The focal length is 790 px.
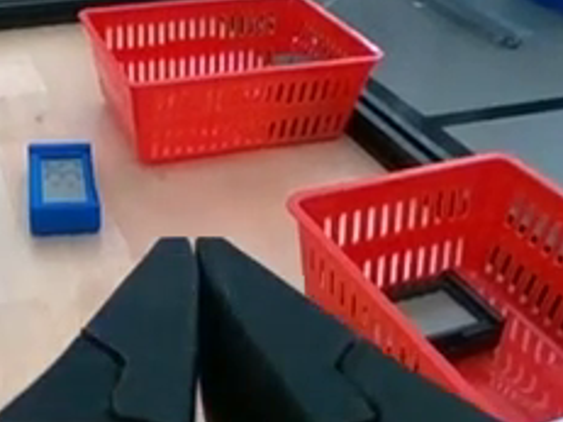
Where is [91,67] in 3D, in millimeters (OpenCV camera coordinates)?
(-132, -100, 535)

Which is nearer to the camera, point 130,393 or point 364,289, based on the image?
point 130,393

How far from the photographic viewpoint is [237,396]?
83 mm

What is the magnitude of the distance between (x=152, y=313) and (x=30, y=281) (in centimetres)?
28.7

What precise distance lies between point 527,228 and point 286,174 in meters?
0.134

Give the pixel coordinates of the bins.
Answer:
(232, 71)

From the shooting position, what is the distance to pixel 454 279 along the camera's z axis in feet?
1.175

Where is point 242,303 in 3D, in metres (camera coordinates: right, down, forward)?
(-0.004, 0.010, 0.084)

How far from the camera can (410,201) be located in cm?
35.7

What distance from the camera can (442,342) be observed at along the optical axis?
1.085ft

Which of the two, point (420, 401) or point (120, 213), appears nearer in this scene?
point (420, 401)

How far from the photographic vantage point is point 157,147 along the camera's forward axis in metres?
0.437

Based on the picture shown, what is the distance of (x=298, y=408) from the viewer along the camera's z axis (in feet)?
0.215

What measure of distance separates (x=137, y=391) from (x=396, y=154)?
1.335ft

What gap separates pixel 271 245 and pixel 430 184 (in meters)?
0.082

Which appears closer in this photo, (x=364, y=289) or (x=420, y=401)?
(x=420, y=401)

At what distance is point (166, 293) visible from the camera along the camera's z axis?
0.085m

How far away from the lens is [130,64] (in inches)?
19.81
